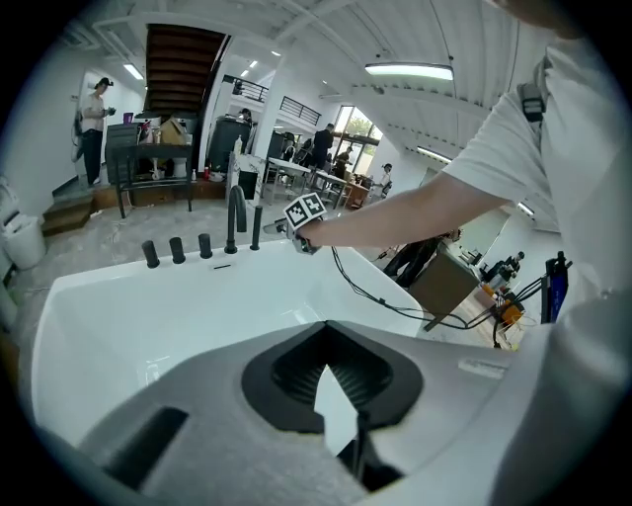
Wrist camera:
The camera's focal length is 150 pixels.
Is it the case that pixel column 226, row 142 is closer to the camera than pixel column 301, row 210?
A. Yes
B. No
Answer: B.
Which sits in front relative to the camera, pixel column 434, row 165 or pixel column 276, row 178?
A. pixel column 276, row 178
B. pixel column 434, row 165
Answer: A.
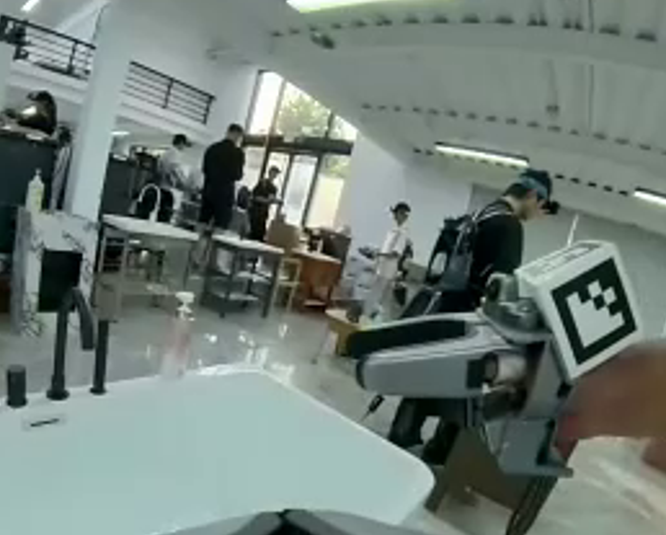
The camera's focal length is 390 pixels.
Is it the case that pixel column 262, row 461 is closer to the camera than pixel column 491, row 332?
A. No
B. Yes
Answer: A.
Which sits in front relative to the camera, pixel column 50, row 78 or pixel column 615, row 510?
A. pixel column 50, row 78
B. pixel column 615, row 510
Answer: B.
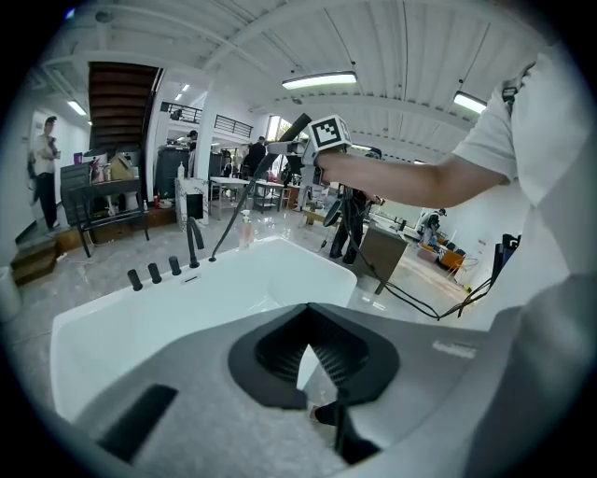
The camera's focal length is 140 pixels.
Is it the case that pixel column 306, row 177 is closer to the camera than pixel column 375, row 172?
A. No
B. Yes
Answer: A.
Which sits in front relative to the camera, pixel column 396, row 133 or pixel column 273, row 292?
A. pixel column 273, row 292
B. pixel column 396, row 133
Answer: A.
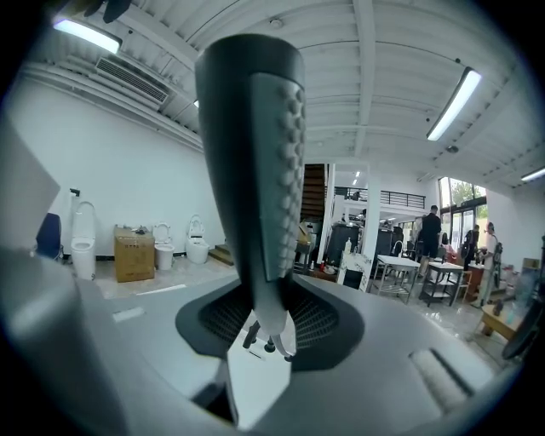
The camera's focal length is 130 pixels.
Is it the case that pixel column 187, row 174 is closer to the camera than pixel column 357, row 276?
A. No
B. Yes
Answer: A.
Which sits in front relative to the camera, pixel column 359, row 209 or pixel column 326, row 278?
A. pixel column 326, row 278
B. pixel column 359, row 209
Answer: A.
